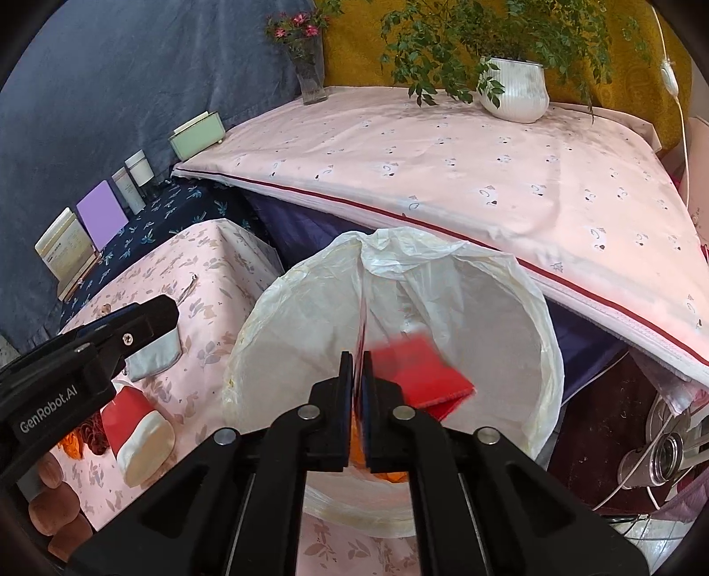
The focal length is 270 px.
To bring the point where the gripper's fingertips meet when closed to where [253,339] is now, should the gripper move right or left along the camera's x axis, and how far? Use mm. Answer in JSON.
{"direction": "left", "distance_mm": 88}

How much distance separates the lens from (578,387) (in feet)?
1.18

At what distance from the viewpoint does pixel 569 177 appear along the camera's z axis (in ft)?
0.82

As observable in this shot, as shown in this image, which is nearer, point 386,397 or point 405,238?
point 386,397

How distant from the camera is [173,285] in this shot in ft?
1.02

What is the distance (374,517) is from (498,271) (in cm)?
19.9

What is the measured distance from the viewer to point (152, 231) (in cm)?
57.2

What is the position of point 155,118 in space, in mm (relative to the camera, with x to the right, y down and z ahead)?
(-721, -611, 637)

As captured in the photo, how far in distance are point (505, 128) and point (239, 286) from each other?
51.6cm

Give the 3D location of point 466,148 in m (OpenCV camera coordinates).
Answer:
(0.161, -0.201, 0.332)

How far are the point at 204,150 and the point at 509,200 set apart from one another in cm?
90.3

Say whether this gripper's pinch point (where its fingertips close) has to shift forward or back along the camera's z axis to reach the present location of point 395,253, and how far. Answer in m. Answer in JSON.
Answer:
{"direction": "forward", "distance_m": 0.123}

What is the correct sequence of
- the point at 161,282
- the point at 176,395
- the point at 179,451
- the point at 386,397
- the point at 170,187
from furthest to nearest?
the point at 170,187 > the point at 161,282 > the point at 176,395 > the point at 179,451 > the point at 386,397

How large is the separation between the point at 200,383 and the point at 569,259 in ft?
1.08

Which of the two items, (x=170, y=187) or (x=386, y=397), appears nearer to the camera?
(x=386, y=397)

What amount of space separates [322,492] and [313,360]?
0.18 m

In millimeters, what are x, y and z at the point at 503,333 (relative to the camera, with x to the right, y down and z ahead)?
(134, 42, 219)

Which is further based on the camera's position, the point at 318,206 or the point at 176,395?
the point at 318,206

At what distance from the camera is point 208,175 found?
55.6 cm

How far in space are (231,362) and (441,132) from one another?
44.6cm

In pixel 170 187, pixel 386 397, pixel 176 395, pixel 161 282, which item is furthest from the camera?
pixel 170 187

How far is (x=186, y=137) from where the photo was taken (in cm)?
65.7

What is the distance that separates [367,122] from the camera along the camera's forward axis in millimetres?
493

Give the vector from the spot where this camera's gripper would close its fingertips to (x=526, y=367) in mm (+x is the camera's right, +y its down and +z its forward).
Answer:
(130, 25, 44)

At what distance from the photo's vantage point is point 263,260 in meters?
0.49

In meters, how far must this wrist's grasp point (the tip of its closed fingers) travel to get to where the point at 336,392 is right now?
0.04

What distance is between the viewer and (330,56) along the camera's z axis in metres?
0.79
